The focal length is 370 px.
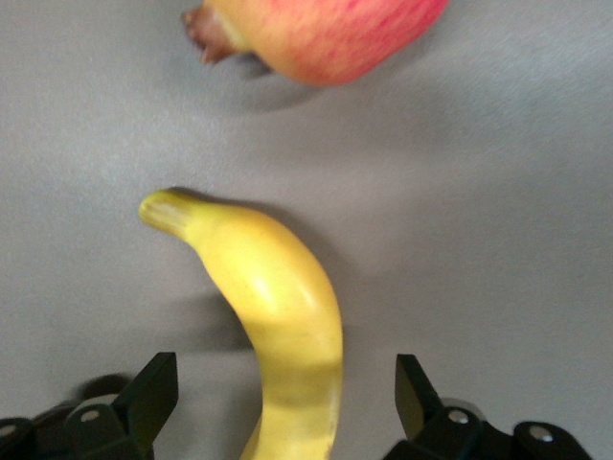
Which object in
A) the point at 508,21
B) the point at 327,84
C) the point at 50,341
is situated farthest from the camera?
the point at 50,341

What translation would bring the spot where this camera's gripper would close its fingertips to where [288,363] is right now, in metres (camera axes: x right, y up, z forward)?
(0.002, 0.012, -0.020)

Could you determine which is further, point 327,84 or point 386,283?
point 386,283

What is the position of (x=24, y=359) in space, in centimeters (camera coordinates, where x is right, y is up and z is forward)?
(-14.1, -6.2, 18.2)

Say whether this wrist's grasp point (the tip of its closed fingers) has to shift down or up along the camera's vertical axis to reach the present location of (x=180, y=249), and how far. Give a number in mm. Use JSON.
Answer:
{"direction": "up", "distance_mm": 55}

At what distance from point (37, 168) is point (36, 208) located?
0.018 m

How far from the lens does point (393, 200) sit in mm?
164

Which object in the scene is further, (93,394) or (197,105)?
(93,394)

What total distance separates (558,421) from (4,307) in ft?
0.926

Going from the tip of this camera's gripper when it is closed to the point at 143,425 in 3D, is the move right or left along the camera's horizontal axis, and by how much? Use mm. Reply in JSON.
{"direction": "left", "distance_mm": 44}

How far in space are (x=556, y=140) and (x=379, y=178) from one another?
0.076 meters

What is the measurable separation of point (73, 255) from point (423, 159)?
0.538 feet

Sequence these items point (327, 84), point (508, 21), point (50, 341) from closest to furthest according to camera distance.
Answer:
point (327, 84)
point (508, 21)
point (50, 341)

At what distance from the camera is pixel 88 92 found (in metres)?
0.153

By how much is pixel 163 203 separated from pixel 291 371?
85 mm

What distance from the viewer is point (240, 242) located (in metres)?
0.142

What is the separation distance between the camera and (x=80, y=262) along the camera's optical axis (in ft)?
0.561

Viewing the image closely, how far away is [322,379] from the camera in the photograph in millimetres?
146

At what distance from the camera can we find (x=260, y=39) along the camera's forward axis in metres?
0.099

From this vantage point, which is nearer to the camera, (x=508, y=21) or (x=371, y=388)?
(x=508, y=21)

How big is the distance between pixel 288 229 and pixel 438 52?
0.096m

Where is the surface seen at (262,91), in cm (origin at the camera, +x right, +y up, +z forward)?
(-1.9, 5.9, 15.3)

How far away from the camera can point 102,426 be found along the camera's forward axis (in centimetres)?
10.0

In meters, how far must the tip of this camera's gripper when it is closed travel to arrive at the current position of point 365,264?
0.061

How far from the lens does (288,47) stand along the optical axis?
97 mm

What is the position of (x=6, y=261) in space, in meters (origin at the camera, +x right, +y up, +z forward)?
(-0.141, -0.013, 0.171)

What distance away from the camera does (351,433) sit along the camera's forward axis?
0.633 ft
